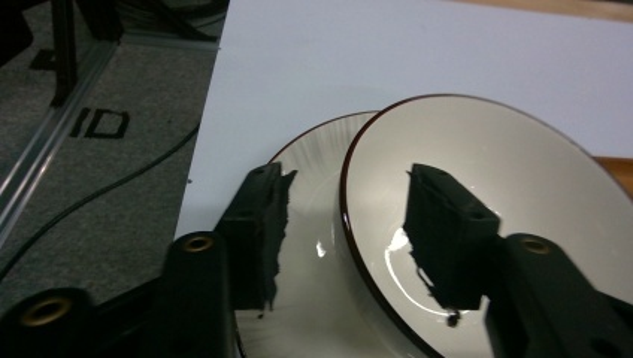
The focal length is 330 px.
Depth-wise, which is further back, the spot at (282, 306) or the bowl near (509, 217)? The bowl near (509, 217) is deeper.
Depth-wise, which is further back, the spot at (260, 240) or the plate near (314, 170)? The plate near (314, 170) is deeper.
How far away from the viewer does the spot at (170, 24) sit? It's 123.7 centimeters away.
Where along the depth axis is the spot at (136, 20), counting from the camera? Roughly 123.2 centimeters from the viewpoint.
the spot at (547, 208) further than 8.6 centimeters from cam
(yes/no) Yes
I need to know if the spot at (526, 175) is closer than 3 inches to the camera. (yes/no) No
